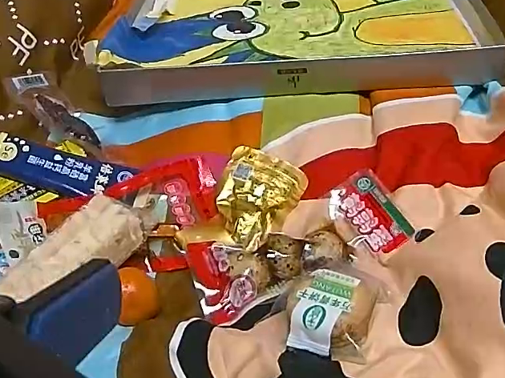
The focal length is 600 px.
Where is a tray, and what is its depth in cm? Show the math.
Pixel: (339, 26)
Opposite edges: (101, 40), (490, 17)
Apparent size = √((490 - 101)² + (40 - 17)²) = 390 px
Physical size ≈ 37.0 cm
Distance = focal length × physical size / apparent size = 600 × 37.0 / 390 = 56.9 cm
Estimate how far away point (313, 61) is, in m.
0.474
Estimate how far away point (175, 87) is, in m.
0.488
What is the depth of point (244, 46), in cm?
57.6
